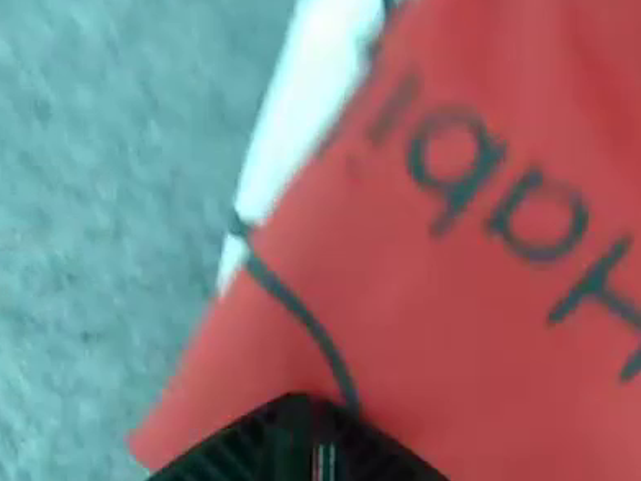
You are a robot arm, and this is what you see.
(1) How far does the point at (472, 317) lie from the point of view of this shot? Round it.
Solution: 0.14m
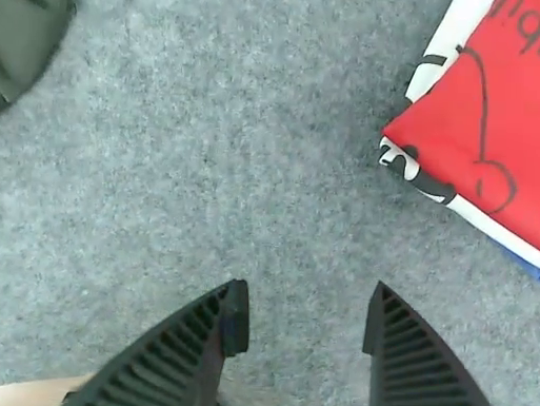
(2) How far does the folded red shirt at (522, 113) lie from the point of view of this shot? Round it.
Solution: 0.21m
